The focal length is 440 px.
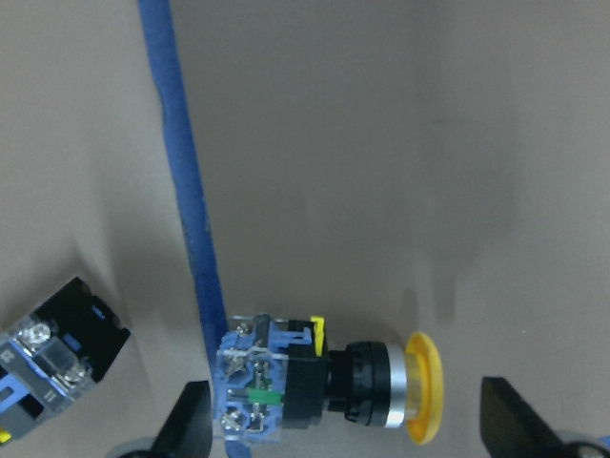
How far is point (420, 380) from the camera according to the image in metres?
0.155

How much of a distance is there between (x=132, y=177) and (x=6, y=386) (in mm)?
73

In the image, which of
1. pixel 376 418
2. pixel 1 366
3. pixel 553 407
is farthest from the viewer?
pixel 553 407

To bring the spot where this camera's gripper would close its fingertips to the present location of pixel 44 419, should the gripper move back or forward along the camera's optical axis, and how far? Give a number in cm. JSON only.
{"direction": "back", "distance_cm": 2.5}

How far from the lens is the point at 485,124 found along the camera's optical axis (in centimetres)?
15.4

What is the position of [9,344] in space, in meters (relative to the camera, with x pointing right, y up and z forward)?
(-0.087, -0.033, 0.129)

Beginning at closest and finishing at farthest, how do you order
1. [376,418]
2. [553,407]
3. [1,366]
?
1. [1,366]
2. [376,418]
3. [553,407]

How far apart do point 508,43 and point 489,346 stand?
0.370 feet

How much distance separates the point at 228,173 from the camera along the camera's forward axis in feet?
0.489

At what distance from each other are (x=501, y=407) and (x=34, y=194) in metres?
0.160

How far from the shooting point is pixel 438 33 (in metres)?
0.146

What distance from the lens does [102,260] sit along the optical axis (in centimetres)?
15.3

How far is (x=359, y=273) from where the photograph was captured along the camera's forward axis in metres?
0.162

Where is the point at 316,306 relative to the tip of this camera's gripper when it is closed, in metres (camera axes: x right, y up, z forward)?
(-0.009, 0.029, 0.004)

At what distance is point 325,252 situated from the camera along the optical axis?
15.9cm

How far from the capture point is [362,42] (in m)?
0.145

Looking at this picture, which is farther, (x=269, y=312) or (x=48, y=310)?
(x=269, y=312)

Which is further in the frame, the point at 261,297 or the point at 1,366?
the point at 261,297

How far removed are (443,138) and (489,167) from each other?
0.067ft

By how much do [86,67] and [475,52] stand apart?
12.7cm

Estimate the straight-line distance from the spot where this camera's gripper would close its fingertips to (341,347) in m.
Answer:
0.016

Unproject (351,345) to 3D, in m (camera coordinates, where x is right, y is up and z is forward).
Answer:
(0.016, -0.041, 0.157)

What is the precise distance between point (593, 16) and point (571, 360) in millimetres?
130

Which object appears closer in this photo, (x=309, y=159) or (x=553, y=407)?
(x=309, y=159)

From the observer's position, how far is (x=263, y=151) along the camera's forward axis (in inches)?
5.85

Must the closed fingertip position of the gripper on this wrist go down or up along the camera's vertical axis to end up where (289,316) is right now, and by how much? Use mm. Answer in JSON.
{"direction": "up", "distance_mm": 26}

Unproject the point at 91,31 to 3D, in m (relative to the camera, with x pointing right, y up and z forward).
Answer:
(-0.067, 0.062, 0.136)
